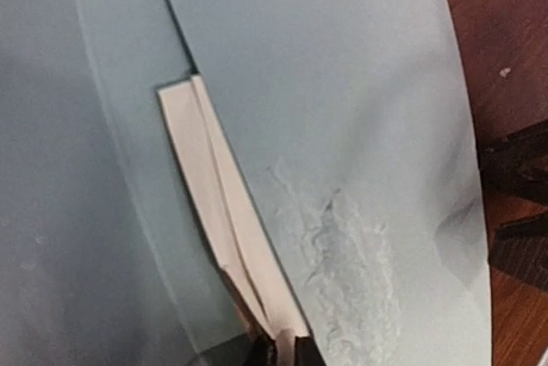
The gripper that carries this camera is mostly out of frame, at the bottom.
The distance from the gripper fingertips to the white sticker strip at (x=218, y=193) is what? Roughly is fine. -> 5 centimeters
